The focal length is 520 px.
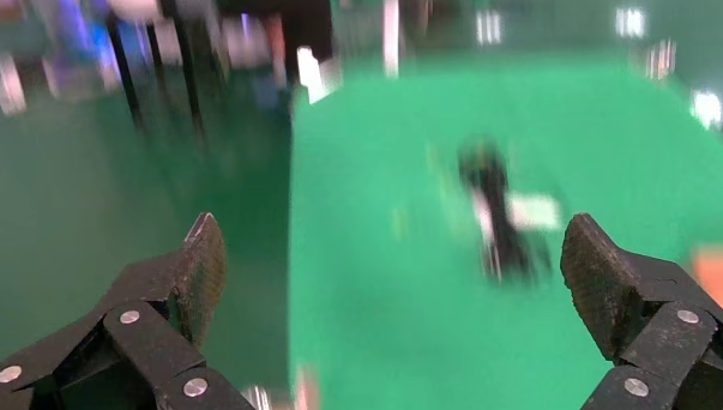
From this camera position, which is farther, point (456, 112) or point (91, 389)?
point (456, 112)

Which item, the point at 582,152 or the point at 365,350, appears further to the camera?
the point at 582,152

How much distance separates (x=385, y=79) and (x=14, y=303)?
3.600ft

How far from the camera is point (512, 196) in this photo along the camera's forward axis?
0.65 m

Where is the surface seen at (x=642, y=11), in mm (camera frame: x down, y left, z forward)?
(-786, -1137, 2100)

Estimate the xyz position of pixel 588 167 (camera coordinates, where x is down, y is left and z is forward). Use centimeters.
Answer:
(-5.0, -29.9, 69.0)

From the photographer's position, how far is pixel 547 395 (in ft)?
1.57

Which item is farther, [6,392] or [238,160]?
[238,160]

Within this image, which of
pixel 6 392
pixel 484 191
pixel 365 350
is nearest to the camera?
pixel 6 392

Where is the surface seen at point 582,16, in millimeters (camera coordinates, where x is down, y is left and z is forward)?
(-755, -880, 2070)

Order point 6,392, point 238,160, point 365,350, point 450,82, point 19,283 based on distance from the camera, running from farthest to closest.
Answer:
point 238,160 → point 19,283 → point 450,82 → point 365,350 → point 6,392

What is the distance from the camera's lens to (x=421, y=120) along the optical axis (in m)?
0.77

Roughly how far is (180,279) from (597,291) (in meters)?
0.10

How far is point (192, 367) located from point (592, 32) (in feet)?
7.26

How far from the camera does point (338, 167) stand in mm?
699

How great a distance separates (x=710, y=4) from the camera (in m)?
2.13

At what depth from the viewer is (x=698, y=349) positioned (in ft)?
0.29

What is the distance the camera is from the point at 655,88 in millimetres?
817

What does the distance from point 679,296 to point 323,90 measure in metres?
0.76

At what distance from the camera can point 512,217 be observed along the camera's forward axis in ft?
2.06

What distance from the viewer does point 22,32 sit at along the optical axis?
89.40 inches

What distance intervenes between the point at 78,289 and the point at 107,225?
0.22 meters

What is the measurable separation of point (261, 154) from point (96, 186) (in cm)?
50.9
